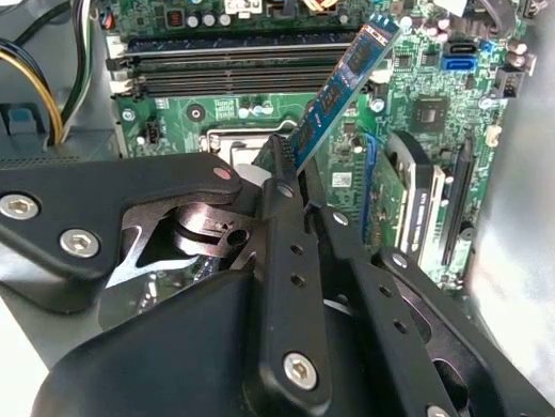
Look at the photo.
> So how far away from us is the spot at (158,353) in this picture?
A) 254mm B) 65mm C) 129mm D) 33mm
B
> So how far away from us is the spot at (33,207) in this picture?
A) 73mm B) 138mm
A
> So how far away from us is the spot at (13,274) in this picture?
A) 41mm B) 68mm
B
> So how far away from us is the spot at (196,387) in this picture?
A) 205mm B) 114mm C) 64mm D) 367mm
C
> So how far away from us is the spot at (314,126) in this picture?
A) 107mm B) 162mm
B
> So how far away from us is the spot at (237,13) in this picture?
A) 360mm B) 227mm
B
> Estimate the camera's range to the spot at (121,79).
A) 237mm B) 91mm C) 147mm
A
